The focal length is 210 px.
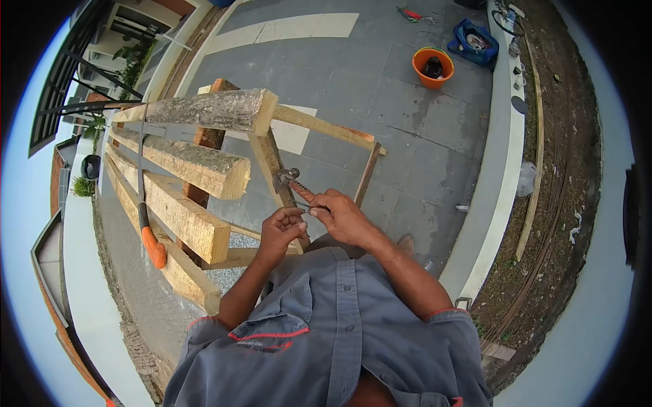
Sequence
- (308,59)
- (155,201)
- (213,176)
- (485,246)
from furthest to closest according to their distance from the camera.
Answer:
(308,59)
(485,246)
(155,201)
(213,176)

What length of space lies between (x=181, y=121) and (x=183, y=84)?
3.070 m

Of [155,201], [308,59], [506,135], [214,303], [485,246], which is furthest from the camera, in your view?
[308,59]

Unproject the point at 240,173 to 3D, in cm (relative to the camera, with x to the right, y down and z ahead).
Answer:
(-9.6, -5.1, 23.7)

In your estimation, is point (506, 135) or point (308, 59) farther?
point (308, 59)

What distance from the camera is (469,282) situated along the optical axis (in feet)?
2.482

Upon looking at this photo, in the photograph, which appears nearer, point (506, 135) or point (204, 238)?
point (204, 238)

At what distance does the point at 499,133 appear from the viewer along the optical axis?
95.5 centimetres

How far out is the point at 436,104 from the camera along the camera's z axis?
3.723 ft

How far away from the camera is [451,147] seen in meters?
1.123

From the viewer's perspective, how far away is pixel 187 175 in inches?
9.94

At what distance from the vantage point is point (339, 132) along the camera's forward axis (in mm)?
711

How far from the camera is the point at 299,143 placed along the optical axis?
4.938ft

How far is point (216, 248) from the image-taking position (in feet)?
0.817

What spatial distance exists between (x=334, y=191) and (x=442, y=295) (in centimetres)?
30.7

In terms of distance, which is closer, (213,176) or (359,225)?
(213,176)

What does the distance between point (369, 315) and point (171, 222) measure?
1.133 feet

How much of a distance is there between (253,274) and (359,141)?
2.368 ft

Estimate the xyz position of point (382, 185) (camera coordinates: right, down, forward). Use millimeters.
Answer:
(411, -206, 1345)

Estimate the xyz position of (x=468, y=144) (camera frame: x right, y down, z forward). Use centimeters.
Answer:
(98.5, -47.6, 108.3)

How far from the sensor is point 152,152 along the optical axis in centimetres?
31.9

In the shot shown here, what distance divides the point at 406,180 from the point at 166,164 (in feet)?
4.282

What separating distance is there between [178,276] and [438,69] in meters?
1.627
